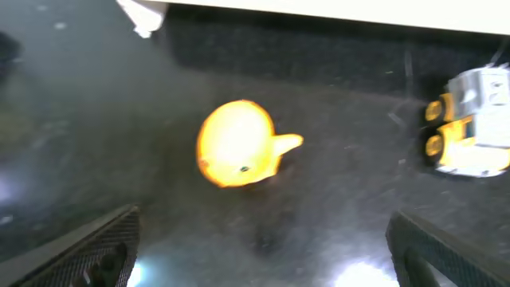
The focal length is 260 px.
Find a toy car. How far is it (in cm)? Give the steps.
Pixel: (468, 146)
Opposite edges: (467, 71), (467, 175)
Apparent size = 175 - 71 = 104 px
Actual size ≈ 10.9 cm
Depth = focal length * actual size / apparent size = 260 * 10.9 / 104 = 27.2 cm
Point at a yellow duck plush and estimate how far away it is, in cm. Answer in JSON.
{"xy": [241, 148], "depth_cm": 19.3}
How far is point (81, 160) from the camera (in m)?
0.36
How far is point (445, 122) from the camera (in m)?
0.29
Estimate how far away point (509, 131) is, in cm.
23.5
